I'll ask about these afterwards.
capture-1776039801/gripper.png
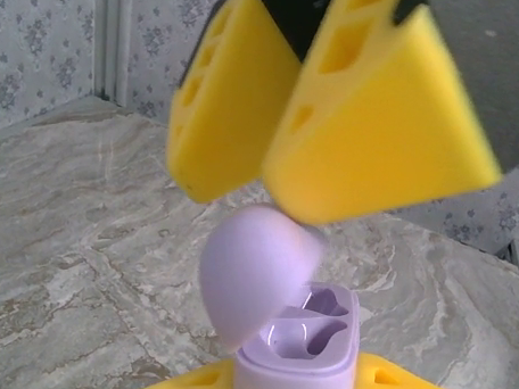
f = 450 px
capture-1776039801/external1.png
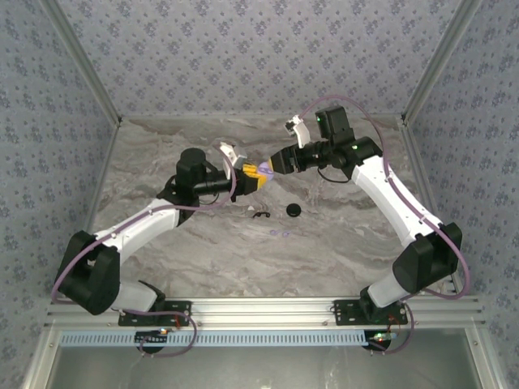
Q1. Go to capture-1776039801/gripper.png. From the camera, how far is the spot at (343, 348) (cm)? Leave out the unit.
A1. 7.0

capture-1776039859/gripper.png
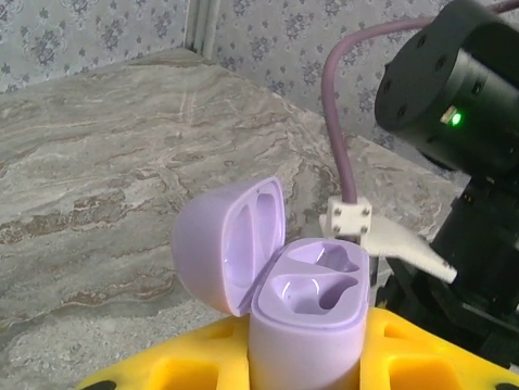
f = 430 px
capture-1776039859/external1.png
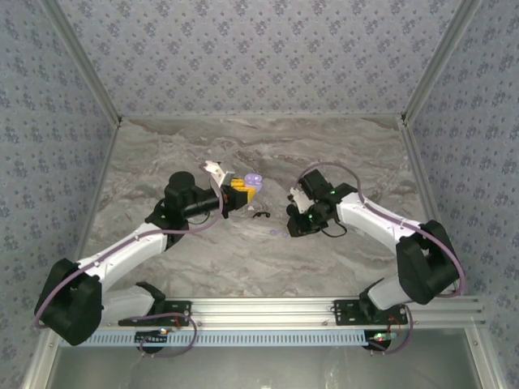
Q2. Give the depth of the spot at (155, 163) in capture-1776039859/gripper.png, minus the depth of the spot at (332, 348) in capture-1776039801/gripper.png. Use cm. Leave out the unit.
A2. 44.2

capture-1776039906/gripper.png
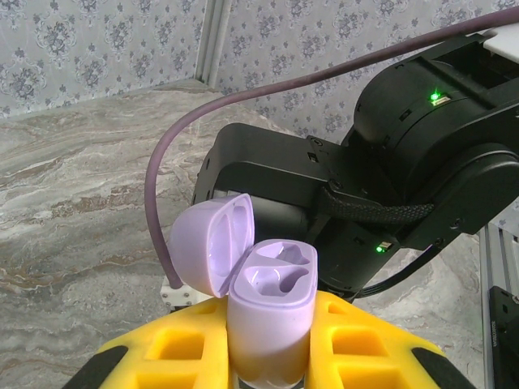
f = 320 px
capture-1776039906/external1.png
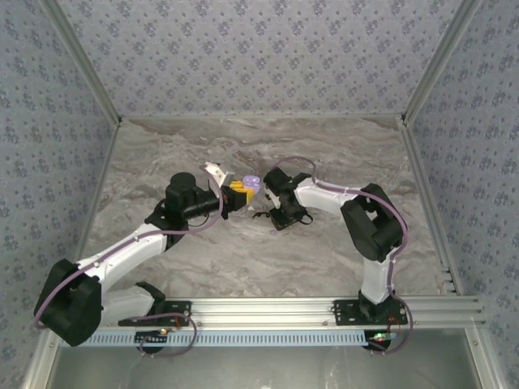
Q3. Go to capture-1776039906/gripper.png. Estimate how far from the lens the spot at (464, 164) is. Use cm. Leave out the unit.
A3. 12.6

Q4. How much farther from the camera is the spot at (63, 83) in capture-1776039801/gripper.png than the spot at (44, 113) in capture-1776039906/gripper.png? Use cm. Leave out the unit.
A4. 21.9

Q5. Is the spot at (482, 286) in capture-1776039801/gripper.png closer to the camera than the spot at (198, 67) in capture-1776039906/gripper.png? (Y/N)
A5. Y

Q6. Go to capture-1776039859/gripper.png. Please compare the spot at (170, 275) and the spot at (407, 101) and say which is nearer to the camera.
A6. spot at (407, 101)

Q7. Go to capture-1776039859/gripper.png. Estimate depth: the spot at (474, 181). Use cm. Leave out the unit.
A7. 22.5

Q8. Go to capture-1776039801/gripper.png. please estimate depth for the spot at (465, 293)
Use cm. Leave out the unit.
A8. 53.7

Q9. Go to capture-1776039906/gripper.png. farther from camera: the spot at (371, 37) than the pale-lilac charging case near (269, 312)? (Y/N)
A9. Y

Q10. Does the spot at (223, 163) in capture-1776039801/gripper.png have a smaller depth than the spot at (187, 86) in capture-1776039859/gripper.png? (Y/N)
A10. Y

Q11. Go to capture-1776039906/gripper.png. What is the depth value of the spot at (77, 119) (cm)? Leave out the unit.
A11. 51.5

